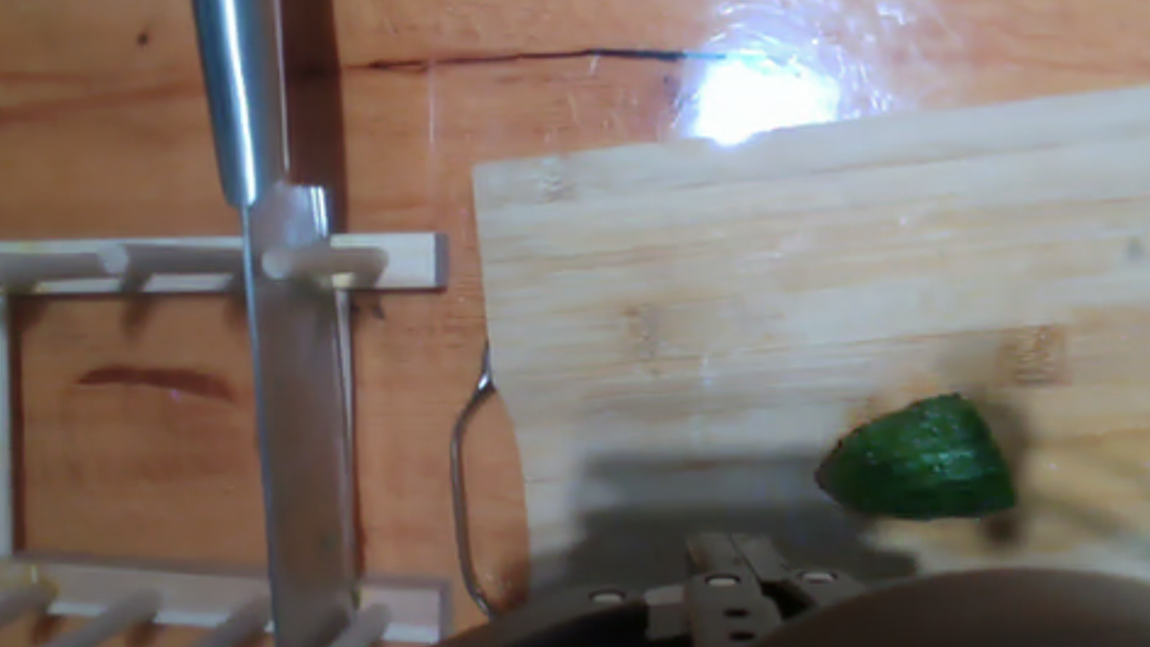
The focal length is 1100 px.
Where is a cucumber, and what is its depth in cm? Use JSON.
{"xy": [912, 470], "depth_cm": 33.1}
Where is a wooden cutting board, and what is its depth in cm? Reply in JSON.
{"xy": [1032, 256], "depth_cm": 35.6}
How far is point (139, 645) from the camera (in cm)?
42.0
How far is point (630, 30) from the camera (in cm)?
39.1
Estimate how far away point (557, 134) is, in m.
0.395
